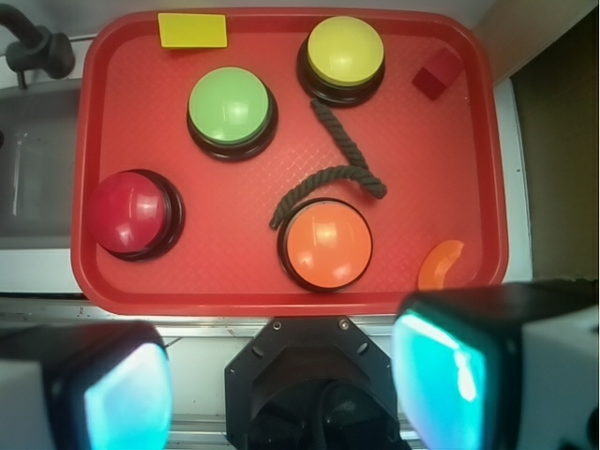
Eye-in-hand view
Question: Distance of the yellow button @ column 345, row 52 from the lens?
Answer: That's 27.3 cm.

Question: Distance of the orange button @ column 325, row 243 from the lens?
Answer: That's 25.7 cm.

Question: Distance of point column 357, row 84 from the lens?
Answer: That's 27.9 cm.

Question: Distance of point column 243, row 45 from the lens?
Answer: That's 30.8 cm.

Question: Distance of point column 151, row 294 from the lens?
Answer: That's 28.7 cm.

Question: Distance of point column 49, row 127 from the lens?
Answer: That's 29.8 cm.

